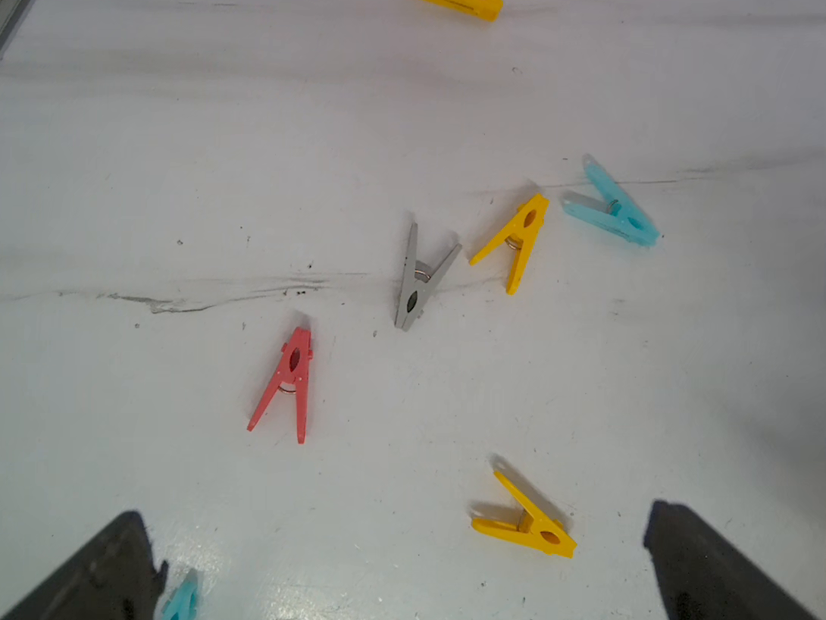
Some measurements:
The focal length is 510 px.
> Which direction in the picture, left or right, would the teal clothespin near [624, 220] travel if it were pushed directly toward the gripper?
left
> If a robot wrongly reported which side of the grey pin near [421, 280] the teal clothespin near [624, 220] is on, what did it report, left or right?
left
